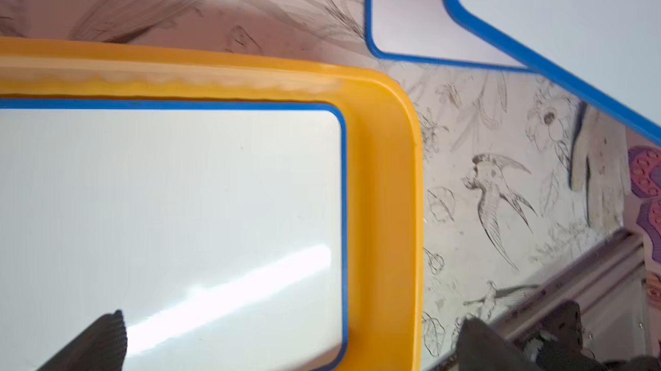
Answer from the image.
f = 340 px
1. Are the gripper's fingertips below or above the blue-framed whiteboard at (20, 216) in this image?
below
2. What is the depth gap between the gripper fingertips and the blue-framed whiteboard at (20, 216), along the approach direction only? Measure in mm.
103
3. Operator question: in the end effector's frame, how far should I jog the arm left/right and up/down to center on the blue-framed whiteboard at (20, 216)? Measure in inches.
left: 6.4 / down: 1.6
